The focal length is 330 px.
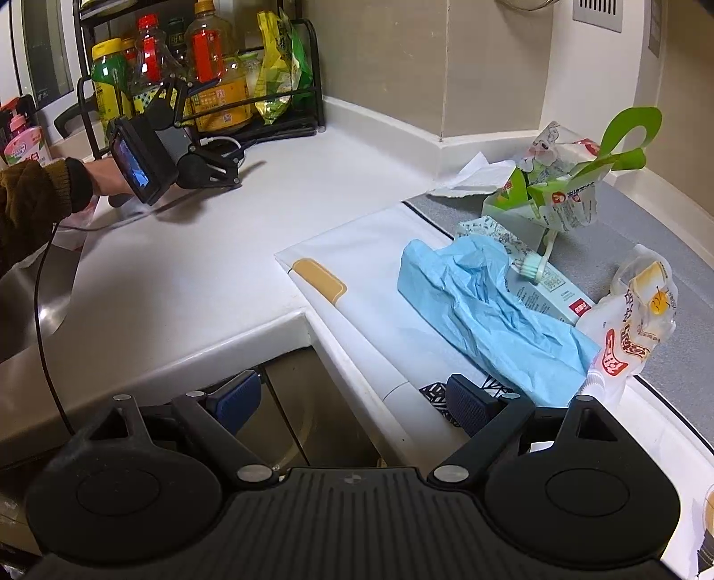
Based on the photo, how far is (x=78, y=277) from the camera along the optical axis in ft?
0.979

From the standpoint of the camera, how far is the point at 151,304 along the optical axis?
26.1 cm

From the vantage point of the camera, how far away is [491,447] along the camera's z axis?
0.065 m

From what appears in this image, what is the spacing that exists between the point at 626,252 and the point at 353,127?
44.3cm

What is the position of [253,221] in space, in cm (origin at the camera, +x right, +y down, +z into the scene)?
(-11.2, -8.3, 34.5)

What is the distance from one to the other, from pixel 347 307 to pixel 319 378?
137 mm

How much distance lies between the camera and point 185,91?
32.1cm

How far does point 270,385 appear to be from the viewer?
1.006ft

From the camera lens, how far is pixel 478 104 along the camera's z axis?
353mm

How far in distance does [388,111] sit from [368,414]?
1.359 ft

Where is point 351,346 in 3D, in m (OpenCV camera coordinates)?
(-0.003, 0.031, 0.214)

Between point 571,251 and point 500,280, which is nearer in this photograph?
point 500,280

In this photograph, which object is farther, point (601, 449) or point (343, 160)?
point (343, 160)

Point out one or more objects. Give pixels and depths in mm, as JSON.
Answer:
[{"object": "toothbrush", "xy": [536, 268], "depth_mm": 216}, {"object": "white counter", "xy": [188, 277], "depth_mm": 286}, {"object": "pale carton", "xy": [545, 295], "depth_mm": 213}, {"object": "crumpled blue sheet", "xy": [487, 308], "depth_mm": 178}, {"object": "torn green-and-white package", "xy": [554, 192], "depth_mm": 172}, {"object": "white mat", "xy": [366, 286], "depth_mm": 240}]

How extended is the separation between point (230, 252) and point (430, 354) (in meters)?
0.215

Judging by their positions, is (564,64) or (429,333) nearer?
(429,333)

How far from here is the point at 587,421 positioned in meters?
0.074

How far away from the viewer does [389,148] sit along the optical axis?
44.2cm
